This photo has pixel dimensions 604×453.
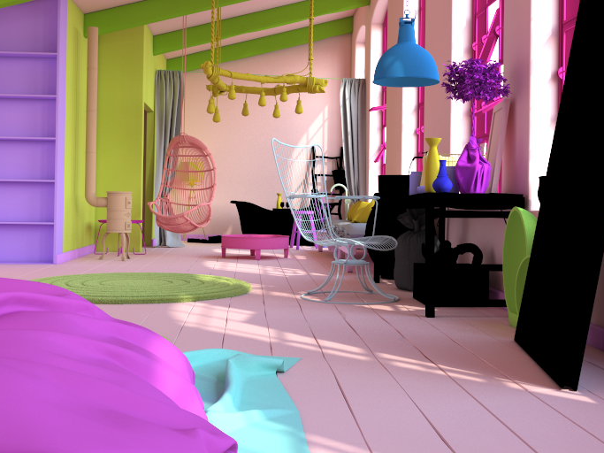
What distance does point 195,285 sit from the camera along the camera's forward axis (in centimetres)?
636

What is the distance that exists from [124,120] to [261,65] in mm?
4033

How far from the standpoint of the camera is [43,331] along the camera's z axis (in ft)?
6.80

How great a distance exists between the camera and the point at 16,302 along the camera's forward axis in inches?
95.9

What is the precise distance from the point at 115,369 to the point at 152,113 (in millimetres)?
10503

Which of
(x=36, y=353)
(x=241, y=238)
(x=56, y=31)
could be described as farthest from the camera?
(x=241, y=238)

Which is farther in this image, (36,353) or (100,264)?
(100,264)

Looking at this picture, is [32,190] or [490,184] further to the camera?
[32,190]

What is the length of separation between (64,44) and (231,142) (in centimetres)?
555

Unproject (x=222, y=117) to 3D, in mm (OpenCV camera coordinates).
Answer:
(-1446, -1985, 14180)

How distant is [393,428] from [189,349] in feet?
5.21

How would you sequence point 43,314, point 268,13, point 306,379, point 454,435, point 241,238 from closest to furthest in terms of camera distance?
point 43,314
point 454,435
point 306,379
point 241,238
point 268,13

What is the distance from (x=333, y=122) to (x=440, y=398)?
1158cm

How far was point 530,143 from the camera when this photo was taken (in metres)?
5.20

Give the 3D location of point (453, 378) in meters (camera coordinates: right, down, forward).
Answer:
(0.65, 0.65, 3.39)

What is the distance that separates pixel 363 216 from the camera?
9487mm

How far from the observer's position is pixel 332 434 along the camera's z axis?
2.54m

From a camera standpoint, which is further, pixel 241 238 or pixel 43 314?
pixel 241 238

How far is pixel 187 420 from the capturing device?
6.36 ft

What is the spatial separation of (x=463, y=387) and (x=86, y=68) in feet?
26.6

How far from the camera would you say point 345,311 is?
534 cm

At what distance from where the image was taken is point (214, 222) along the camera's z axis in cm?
1424

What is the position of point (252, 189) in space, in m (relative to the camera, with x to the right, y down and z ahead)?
(-0.90, -0.67, 14.26)
